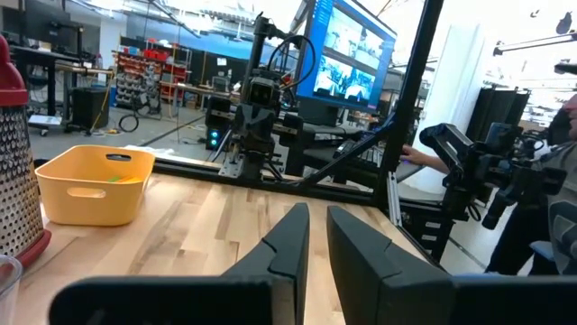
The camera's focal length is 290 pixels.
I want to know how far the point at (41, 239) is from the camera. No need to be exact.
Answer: About 33 cm
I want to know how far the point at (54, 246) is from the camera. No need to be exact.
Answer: About 32 cm
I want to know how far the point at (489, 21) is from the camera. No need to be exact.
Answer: About 346 cm
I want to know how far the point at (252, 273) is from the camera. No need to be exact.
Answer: About 6 cm
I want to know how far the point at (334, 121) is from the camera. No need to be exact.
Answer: About 112 cm
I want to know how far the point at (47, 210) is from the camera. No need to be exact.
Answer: About 35 cm
